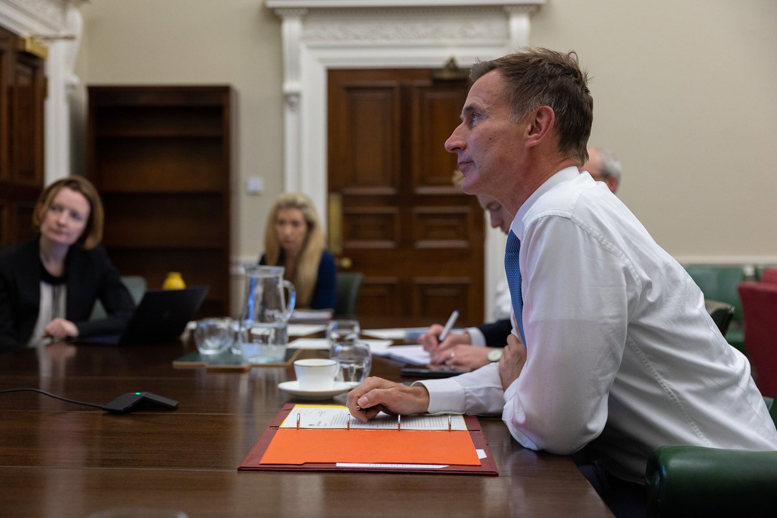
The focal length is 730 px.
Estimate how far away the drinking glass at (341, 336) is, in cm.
208.6
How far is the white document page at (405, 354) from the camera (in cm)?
197.2
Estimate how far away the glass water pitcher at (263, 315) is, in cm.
185.4
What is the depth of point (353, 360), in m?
1.540
